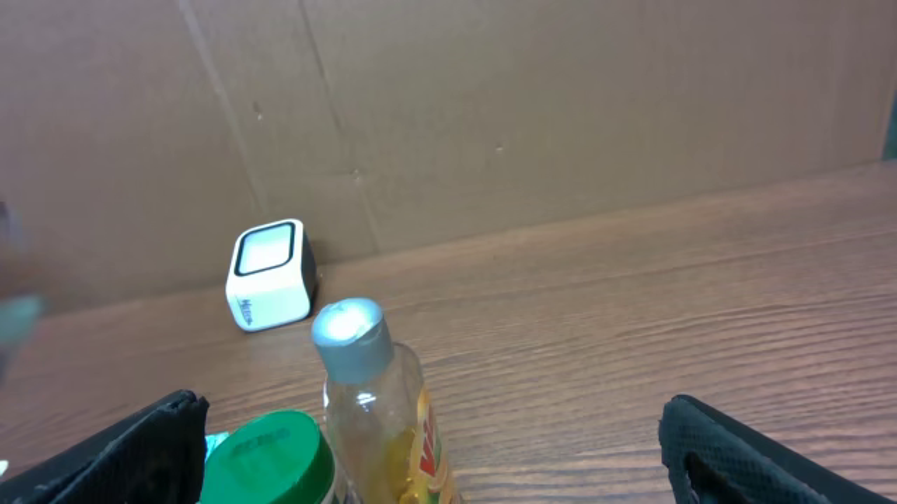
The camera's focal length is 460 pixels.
Query: Not the length, the width: how wide is the silver cap?
1. 1.6 cm
2. 2.9 cm
Result: 2
Query: From this vantage point, how far off is the yellow bottle?
1. 36.5 cm
2. 19.3 cm
Result: 2
Query: How much is the distance from the yellow bottle at pixel (379, 410) to the green-lidded jar at pixel (269, 466)?
1. 8.6 cm
2. 4.5 cm
Result: 1
Query: Compare the depth of the silver cap and the green-lidded jar at pixel (269, 466); which is closer to the camera?
1. the green-lidded jar
2. the silver cap
Result: 2
